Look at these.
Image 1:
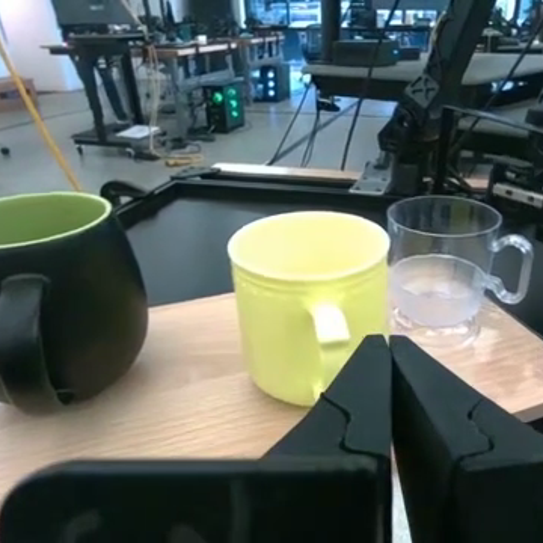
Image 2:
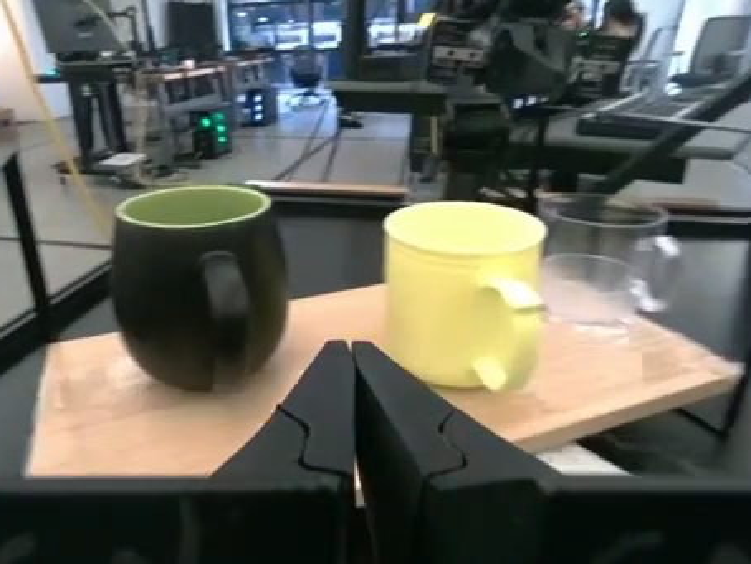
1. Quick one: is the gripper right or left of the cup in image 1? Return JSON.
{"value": "right"}
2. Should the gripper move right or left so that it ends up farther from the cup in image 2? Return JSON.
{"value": "right"}
